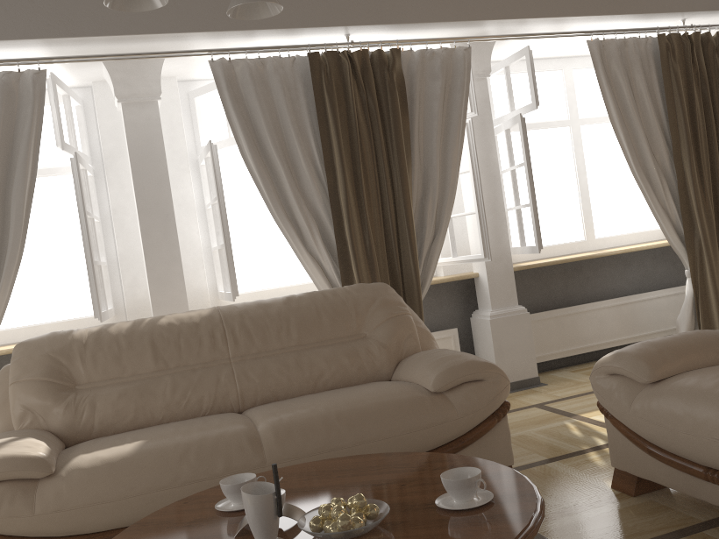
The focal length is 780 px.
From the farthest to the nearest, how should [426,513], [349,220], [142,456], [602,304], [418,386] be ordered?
[602,304]
[349,220]
[418,386]
[142,456]
[426,513]

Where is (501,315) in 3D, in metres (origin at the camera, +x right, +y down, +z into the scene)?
(0.93, 0.31, 5.09)

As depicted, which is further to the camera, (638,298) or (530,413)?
(638,298)

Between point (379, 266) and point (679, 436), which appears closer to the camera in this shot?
point (679, 436)

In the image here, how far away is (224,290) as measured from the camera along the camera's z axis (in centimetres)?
473

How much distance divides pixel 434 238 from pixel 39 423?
2.41 metres

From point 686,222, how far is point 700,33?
1.28 metres

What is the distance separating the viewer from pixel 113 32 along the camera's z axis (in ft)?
12.9

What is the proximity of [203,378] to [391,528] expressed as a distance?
170cm

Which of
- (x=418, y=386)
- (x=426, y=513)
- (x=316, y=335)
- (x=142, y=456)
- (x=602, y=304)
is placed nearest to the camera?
(x=426, y=513)

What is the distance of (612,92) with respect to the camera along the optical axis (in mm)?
4974

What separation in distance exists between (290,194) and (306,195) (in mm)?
115

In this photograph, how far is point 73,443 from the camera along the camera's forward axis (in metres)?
3.24

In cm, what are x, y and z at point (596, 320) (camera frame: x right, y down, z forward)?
(174, 37, 563)

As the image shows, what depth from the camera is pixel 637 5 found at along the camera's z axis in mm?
4852

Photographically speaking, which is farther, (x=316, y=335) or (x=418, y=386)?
(x=316, y=335)

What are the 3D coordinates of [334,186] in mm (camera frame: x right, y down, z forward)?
(-140, -468, 4379)

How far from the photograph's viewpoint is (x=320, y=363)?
3515 millimetres

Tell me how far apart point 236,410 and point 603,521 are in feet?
5.24

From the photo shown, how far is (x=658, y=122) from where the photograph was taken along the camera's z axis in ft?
16.7

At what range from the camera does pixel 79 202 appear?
13.8 ft

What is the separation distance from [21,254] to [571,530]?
294 cm

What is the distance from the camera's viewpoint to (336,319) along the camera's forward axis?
3657mm
